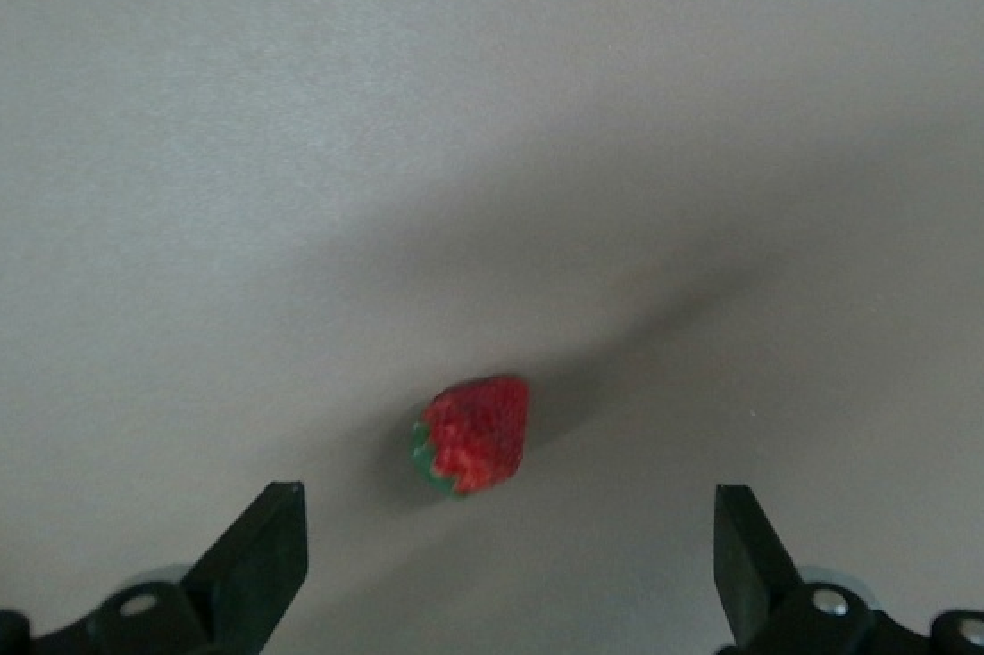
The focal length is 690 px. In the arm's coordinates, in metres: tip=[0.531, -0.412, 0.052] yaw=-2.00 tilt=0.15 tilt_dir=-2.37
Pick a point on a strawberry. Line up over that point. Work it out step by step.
Strawberry: pixel (468, 436)
Going straight down, the gripper lands at: (503, 442)
Gap right in the picture ~ -0.010 m
Gap up in the picture ~ 0.002 m
Picture right, in the arm's axes = (cos(yaw), sin(yaw)) = (cos(-2.00), sin(-2.00)) = (-0.416, -0.909)
Picture up, in the arm's axes = (-sin(yaw), cos(yaw)) = (0.909, -0.416)
Move = gap right * picture right + gap up * picture up = -0.010 * (-0.416, -0.909) + 0.002 * (0.909, -0.416) = (0.006, 0.008) m
Target = tip + move = (0.531, -0.412) + (0.006, 0.008) = (0.537, -0.404) m
Distance to move = sqrt(0.006**2 + 0.008**2) = 0.010 m
Lined up already (within 0.02 m)? 0.010 < 0.02, so yes
